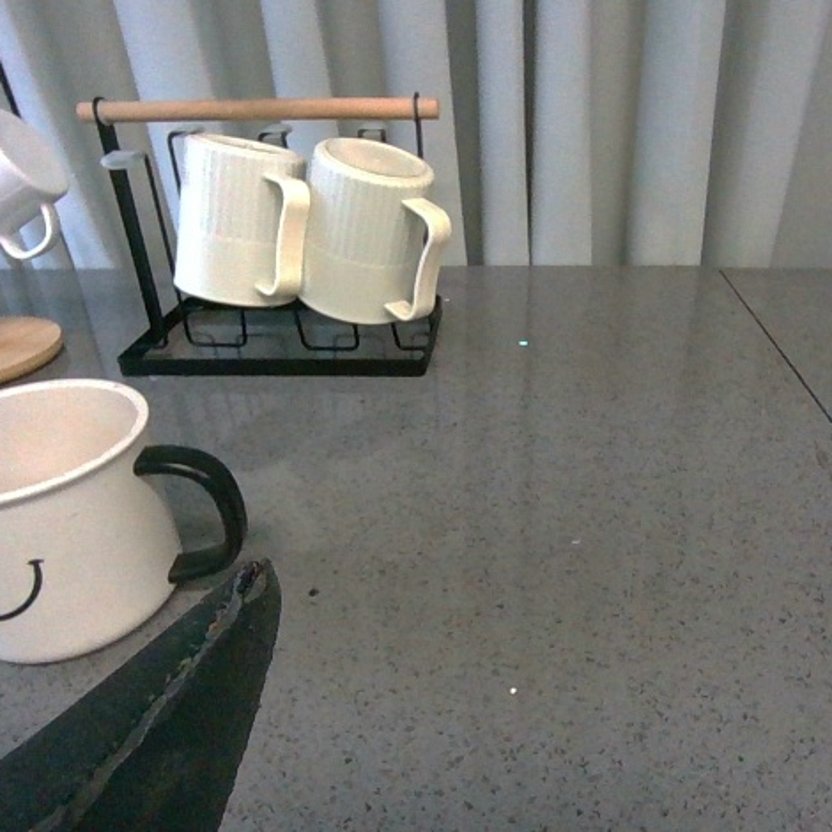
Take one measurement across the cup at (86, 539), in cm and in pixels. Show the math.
Physical size ≈ 12.0 cm
Edge pixels: (10, 388), (132, 630)
Apparent size = √((132 − 10)² + (630 − 388)²) = 271 px
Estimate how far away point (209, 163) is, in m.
0.43
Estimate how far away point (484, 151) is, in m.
0.68
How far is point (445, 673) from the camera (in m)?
0.28
